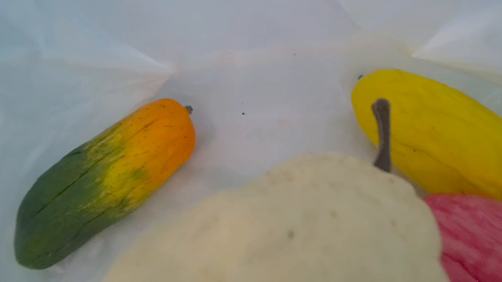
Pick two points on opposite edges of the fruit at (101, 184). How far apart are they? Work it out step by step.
Physical span: about 5.0 cm
Opposite edges: (76, 147), (124, 216)
Span in pixels = sqrt((124 - 76)^2 + (216 - 147)^2) = 84 px
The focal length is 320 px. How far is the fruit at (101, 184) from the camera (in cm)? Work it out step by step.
Distance from the camera = focal length * physical span / span in pixels = 320 * 5.0 / 84 = 19.0 cm
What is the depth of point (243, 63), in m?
0.27
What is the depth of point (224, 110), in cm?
24.6
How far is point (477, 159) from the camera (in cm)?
16.2
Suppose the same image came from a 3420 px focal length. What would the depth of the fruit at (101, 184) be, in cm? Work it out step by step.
Distance from the camera = focal length * physical span / span in pixels = 3420 * 5.0 / 84 = 203.6 cm
